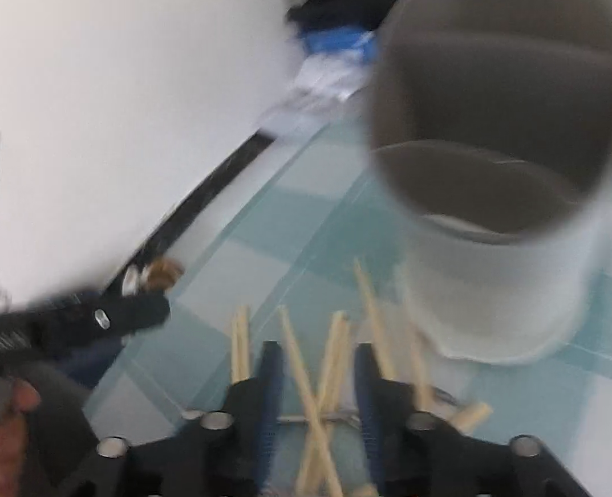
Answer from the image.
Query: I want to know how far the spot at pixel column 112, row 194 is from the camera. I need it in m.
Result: roughly 0.888 metres
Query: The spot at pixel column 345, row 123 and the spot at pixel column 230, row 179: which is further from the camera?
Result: the spot at pixel column 230, row 179
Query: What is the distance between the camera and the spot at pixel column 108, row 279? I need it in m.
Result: roughly 0.954 metres
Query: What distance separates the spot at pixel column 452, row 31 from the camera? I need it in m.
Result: roughly 0.117 metres
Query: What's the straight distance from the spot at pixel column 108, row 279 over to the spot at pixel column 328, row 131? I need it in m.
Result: roughly 0.892 metres
